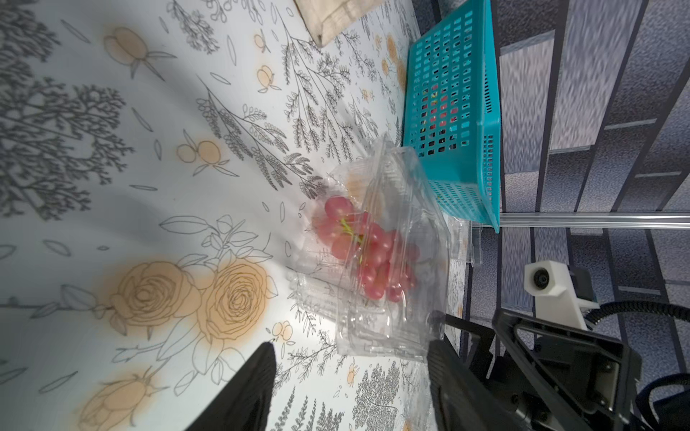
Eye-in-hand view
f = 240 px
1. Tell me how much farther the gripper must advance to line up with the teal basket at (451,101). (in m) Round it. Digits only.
0.26
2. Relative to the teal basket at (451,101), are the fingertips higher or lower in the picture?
Lower.
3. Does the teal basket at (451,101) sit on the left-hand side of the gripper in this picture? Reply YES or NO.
NO.
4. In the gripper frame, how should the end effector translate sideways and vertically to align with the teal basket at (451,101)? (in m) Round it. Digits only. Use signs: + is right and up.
[0.12, 0.07]
